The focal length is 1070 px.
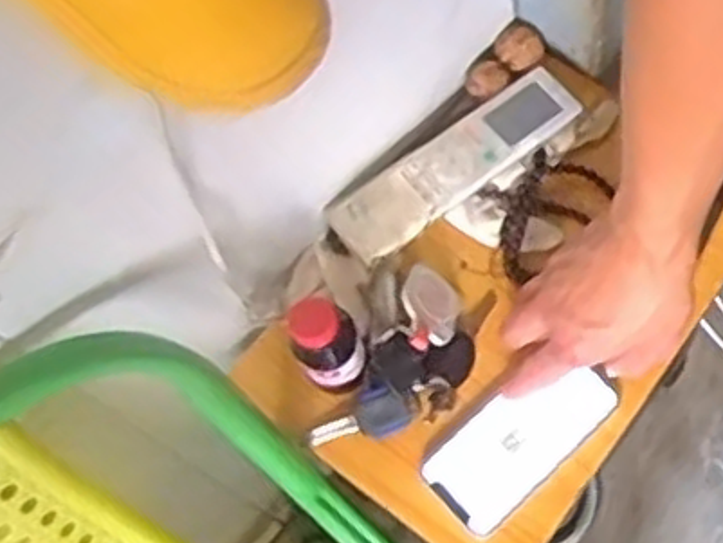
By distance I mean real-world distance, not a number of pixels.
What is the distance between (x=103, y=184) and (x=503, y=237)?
0.980ft

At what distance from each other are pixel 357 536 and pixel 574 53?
1.257 ft

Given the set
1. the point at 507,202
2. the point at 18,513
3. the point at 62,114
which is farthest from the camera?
the point at 507,202

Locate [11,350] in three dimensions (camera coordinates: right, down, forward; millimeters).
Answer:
(-174, 39, 585)

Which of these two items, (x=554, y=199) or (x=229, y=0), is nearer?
(x=229, y=0)

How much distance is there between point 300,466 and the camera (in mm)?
734

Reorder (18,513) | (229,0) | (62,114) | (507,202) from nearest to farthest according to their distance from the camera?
(229,0) < (62,114) < (18,513) < (507,202)

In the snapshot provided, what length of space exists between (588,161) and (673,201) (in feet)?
0.901

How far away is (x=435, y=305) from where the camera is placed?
73.7cm

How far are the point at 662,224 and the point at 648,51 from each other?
13.0 centimetres

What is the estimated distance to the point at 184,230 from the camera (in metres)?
0.641

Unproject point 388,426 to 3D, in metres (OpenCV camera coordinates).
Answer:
(0.020, 0.101, 0.717)

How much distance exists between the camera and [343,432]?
730 millimetres

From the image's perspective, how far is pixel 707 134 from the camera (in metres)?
0.459

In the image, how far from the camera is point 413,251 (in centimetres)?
74.9

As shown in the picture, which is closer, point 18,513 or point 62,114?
point 62,114

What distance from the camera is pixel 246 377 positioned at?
78.0 cm

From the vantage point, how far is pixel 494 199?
766 mm

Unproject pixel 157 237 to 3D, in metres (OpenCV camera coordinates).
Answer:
(-0.111, -0.020, 0.628)

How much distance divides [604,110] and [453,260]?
0.544ft

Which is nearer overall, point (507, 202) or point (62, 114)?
point (62, 114)

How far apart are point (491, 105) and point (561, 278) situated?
196 millimetres

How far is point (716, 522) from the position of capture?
1087 mm
